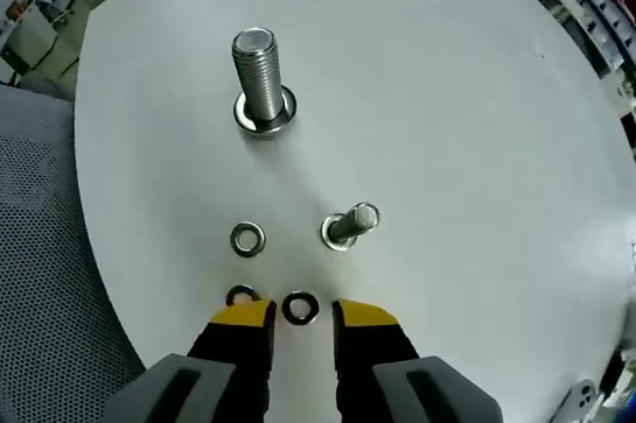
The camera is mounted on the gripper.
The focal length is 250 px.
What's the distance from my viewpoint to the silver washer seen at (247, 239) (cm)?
13.4
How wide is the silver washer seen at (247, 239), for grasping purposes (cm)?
2.0
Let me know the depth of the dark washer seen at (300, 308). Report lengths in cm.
12.4
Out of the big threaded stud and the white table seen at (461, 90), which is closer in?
big threaded stud
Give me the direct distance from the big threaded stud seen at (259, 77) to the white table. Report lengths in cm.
17.3
